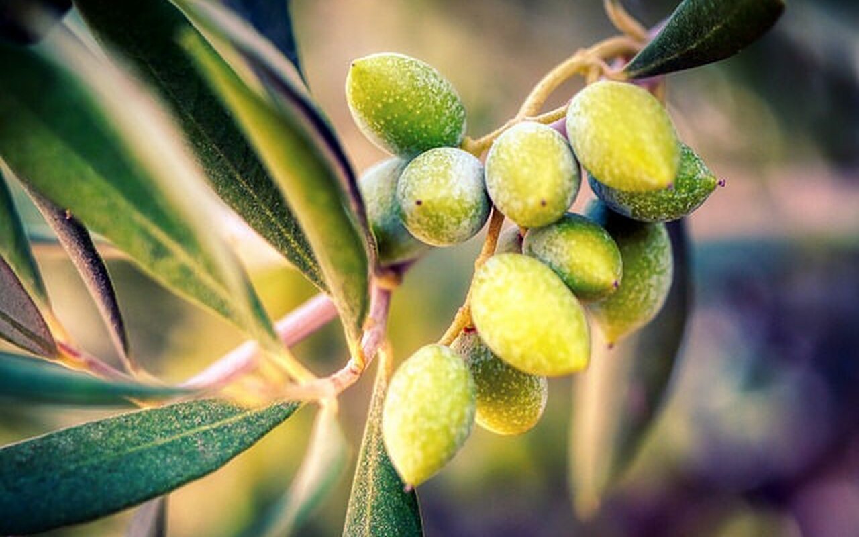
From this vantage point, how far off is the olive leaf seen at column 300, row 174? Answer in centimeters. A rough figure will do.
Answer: 17 centimeters
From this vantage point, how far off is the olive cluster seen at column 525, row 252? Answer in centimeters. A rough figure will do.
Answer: 20 centimeters
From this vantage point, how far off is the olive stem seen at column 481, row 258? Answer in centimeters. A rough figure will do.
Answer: 20 centimeters
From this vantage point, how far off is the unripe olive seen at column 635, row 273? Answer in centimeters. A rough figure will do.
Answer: 21 centimeters
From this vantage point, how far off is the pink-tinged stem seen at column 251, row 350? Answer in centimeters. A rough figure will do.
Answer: 22 centimeters
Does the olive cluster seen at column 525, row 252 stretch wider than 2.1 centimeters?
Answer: yep
